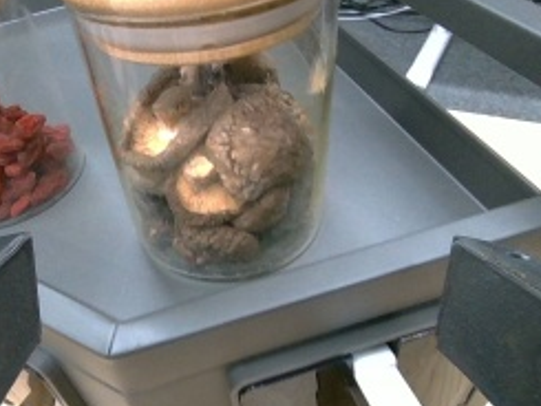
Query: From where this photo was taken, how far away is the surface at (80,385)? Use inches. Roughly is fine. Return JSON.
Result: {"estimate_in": 6}
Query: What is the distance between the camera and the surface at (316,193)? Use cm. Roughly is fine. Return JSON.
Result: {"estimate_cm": 14}
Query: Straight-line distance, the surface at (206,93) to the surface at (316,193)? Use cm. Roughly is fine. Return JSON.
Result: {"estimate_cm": 5}
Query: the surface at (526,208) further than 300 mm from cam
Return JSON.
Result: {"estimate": false}
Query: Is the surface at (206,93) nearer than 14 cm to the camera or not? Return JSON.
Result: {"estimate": true}
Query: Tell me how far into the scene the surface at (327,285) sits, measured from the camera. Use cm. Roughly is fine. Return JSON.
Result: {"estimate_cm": 12}
